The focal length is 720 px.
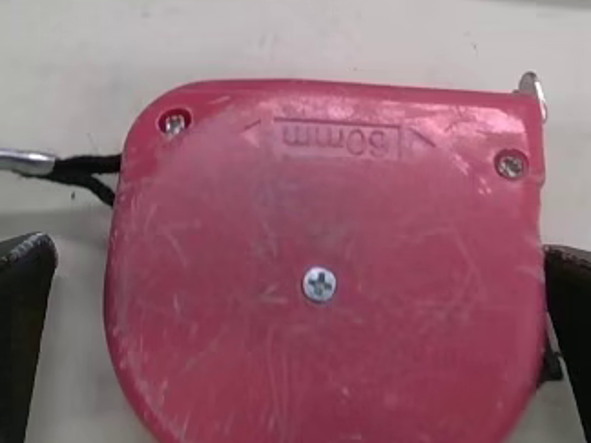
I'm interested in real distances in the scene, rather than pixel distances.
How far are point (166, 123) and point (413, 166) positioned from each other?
33 millimetres

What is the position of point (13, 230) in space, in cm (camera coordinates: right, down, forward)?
(-4.3, 0.1, 10.5)

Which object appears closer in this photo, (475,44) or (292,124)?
(292,124)

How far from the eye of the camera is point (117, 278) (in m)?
0.088

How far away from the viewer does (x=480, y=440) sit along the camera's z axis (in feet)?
0.280

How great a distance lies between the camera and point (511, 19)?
119 millimetres

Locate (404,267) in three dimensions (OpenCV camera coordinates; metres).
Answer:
(0.013, 0.006, 0.089)

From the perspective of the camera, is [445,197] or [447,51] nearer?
[445,197]

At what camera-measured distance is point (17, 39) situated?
11.4 cm

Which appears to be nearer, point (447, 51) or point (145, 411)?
point (145, 411)

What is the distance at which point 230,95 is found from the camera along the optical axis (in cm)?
9.4

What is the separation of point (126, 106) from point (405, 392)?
6.1cm

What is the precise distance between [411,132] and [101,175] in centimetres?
4.8

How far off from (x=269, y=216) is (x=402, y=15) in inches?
1.90

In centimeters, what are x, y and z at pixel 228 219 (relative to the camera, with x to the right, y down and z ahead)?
(-0.9, 0.0, 8.9)

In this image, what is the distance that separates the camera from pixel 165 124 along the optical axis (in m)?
0.094

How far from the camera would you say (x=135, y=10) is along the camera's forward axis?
0.115m

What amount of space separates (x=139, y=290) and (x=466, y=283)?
0.132 ft

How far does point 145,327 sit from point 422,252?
35 mm

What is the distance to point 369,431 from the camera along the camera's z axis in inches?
3.33

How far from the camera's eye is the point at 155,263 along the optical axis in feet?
0.288
